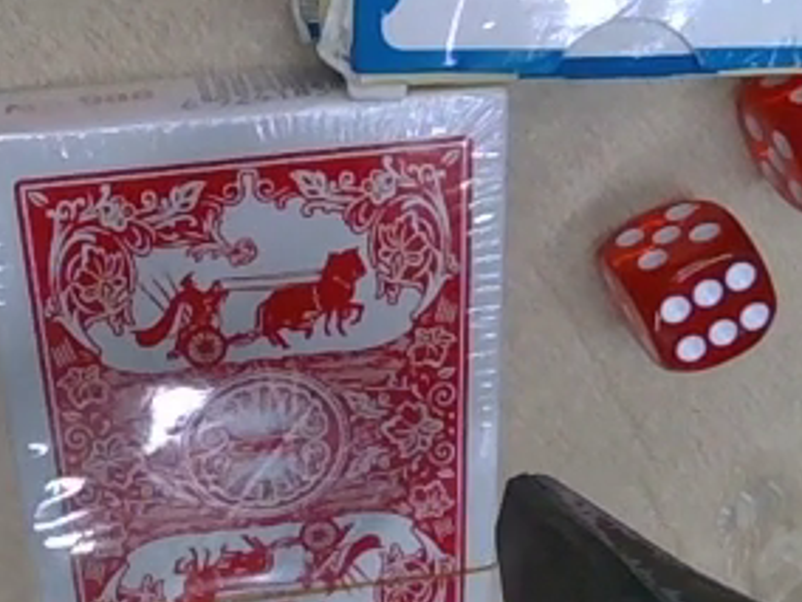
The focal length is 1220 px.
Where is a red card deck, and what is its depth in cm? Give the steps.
Pixel: (235, 230)
Endpoints: (10, 411), (494, 377)
Size in the image = sqrt((494 - 10)^2 + (411 - 377)^2) = 485 px
Real size ≈ 6.3 cm
Depth = focal length * real size / size in the image = 1220 * 6.3 / 485 = 15.8 cm
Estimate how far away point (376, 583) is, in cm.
17.3
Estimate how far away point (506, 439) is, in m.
0.19
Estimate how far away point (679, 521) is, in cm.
19.9
